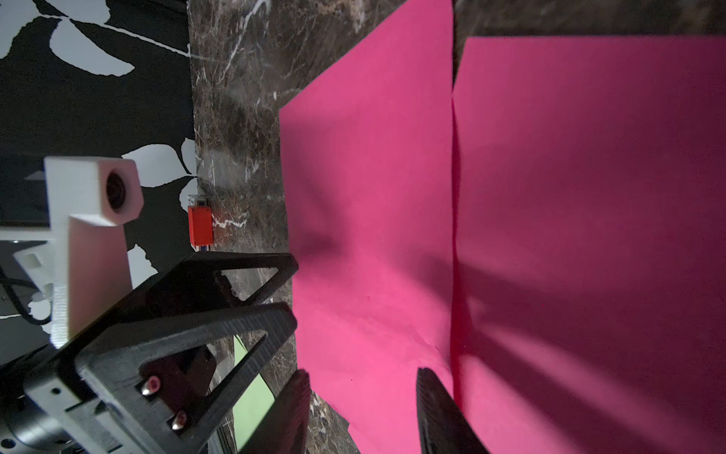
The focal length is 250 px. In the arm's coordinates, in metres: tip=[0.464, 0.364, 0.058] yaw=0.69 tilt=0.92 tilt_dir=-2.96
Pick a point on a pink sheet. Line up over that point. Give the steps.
Pink sheet: pixel (591, 156)
Where the gripper would land: (419, 346)
Gap right in the image ≈ 0.056 m
Gap up in the image ≈ 0.073 m
Image right, in the arm's axes = (cos(yaw), sin(yaw)) = (cos(0.69), sin(0.69)) = (0.771, 0.637)
Image up, in the arm's axes = (-sin(yaw), cos(yaw)) = (-0.637, 0.771)
Move = gap right × image right + gap up × image up = 0.056 × (0.771, 0.637) + 0.073 × (-0.637, 0.771) = (-0.003, 0.092) m
Target = tip + move = (0.464, 0.364) + (-0.003, 0.092) = (0.461, 0.456) m
Length of the move = √((-0.003)² + 0.092²) = 0.092 m
Lined up to begin with (within 0.02 m)? 0.092 ≥ 0.02, so no
